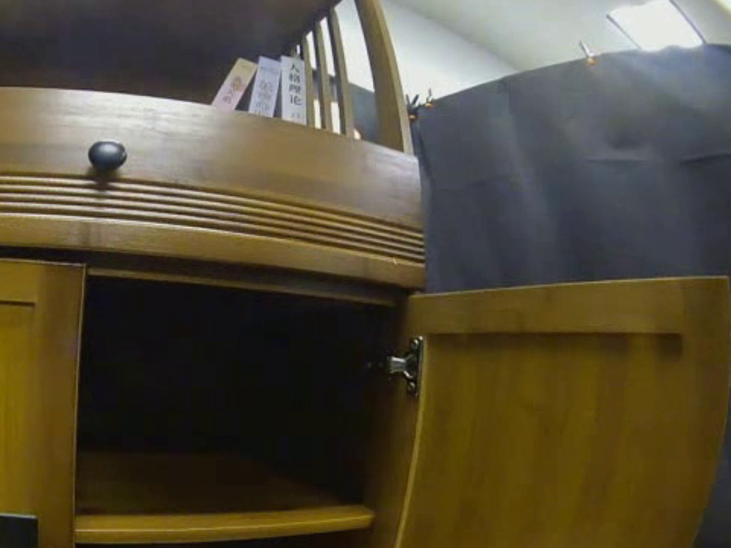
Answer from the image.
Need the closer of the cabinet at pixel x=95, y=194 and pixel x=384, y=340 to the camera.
the cabinet at pixel x=95, y=194

